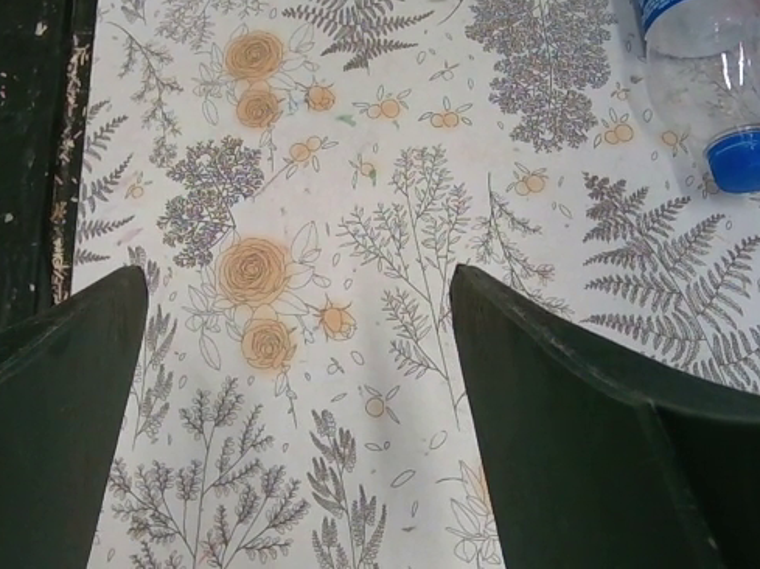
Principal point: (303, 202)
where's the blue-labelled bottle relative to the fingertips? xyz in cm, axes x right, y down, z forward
20.4, -8.3, 14.6
